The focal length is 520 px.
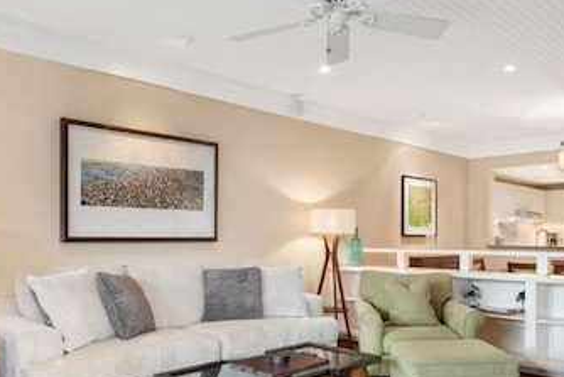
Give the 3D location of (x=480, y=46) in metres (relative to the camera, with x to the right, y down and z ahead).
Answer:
(1.52, -1.07, 3.90)

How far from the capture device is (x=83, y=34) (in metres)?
4.00

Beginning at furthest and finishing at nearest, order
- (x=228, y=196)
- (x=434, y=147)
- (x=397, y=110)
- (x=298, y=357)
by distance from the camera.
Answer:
(x=434, y=147) → (x=397, y=110) → (x=228, y=196) → (x=298, y=357)

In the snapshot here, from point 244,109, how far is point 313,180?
113 centimetres

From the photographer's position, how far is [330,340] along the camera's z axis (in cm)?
423

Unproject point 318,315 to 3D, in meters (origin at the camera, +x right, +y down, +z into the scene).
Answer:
(0.34, 1.15, 4.58)

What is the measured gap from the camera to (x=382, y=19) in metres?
2.75

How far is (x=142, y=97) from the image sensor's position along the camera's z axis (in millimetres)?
4445

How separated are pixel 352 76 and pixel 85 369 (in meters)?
3.26

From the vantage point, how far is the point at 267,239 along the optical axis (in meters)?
5.21

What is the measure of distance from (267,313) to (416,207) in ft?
11.2

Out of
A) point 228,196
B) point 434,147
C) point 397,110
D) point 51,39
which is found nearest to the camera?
point 51,39

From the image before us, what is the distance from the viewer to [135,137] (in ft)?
14.3

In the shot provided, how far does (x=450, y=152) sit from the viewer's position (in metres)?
7.68

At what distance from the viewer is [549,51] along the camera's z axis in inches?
155

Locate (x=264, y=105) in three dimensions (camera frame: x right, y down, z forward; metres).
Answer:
(-0.15, -0.81, 5.29)

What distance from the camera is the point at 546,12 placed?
3303 mm

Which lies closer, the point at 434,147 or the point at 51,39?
the point at 51,39

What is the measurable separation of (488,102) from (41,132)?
168 inches

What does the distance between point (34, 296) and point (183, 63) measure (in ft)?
7.20

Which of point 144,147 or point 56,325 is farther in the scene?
point 144,147

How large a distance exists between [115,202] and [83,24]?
129 centimetres

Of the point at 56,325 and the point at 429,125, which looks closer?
the point at 56,325
